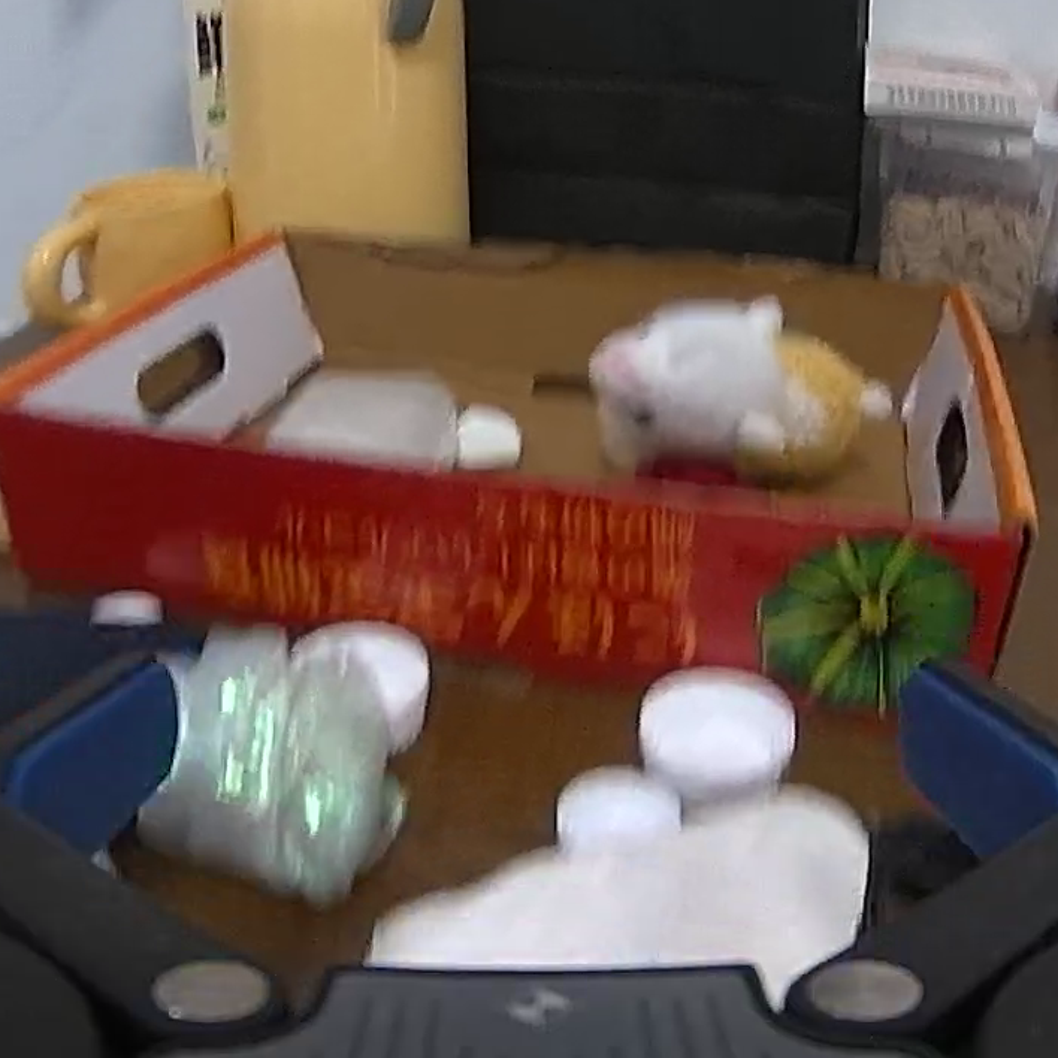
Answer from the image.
> When rendering a z-buffer whose values increase with distance from the camera, which has the smaller value, the yellow mug or the green pumpkin?
The green pumpkin.
> Would the green pumpkin need a longer hook than the yellow mug to pull it in to the camera?
No.
> If the robot pushed the yellow mug sideways toward the green pumpkin, would it push to the left or right, as seen by the camera?
Right.
> Listing the yellow mug and the green pumpkin by position from left to right, someone accidentally reversed the order. Which ended up last, the yellow mug or the green pumpkin?
The yellow mug.
